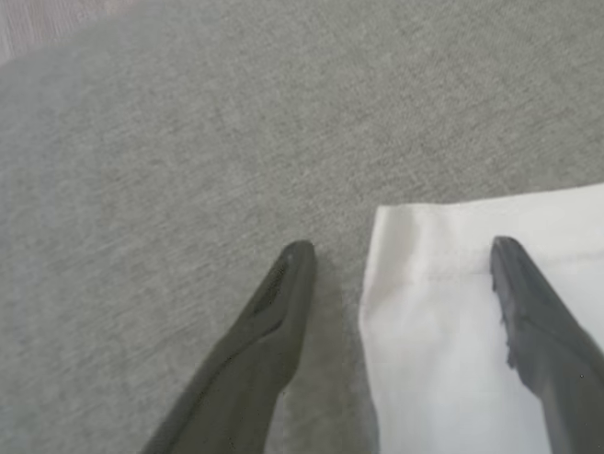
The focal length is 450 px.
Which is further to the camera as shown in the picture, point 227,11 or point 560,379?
point 227,11

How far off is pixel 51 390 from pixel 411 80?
0.373 ft

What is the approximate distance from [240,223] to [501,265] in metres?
0.062

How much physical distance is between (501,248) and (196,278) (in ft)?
0.231

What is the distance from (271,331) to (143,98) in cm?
8.6

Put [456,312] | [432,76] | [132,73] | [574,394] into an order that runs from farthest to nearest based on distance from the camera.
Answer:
[132,73]
[432,76]
[456,312]
[574,394]

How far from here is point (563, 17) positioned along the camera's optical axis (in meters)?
0.112

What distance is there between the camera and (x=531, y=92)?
107 mm

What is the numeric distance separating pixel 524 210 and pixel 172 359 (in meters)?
0.087

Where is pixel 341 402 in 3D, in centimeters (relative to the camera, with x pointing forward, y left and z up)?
(9.6, -0.8, -3.7)

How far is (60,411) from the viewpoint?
0.368ft

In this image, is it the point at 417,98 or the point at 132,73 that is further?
the point at 132,73

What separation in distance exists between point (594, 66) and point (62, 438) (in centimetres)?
15.6

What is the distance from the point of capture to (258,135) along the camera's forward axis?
0.122 metres

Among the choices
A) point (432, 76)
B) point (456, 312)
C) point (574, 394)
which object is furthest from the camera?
point (432, 76)

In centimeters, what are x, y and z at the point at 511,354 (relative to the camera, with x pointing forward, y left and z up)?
(8.6, -4.2, -2.6)

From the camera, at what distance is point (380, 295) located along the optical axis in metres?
0.100

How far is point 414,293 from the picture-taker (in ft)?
0.324

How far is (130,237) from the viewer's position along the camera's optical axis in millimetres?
121

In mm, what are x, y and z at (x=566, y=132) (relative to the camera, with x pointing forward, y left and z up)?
(101, -65, 24)

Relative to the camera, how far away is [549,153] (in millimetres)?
100

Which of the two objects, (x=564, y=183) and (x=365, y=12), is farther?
(x=365, y=12)

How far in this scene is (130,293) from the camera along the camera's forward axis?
116 millimetres
